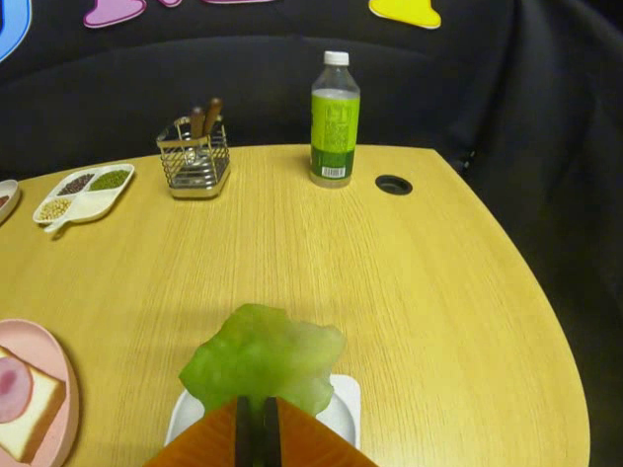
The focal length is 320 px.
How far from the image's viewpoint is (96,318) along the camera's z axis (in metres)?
0.262

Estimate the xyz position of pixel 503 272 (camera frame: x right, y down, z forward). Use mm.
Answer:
(234, 45, 342)

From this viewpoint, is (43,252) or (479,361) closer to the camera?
(479,361)

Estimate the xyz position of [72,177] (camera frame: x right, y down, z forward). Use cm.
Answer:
(-43.8, -14.0, 48.2)

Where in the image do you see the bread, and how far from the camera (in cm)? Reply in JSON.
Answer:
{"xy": [24, 432], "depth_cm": 13.1}

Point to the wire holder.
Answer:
(194, 163)

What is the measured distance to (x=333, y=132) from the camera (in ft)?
1.319

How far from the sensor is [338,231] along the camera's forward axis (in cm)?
39.0

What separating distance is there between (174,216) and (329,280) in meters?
0.234

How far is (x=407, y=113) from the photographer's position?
2.196ft

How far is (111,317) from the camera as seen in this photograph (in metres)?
0.265

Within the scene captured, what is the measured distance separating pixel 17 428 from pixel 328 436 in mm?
269

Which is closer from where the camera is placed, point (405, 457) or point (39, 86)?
point (405, 457)

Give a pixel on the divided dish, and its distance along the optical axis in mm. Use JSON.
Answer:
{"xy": [85, 193], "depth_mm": 434}

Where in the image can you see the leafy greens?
(265, 360)

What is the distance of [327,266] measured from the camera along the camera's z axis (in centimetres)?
34.0

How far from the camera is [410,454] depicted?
0.573ft

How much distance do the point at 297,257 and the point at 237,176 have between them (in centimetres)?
22.3

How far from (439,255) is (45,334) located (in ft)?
1.415

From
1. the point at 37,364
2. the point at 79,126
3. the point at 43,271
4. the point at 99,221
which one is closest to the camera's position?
the point at 37,364

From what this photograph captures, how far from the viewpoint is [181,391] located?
21.3cm

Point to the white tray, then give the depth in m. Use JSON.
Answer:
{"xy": [347, 408], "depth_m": 0.200}
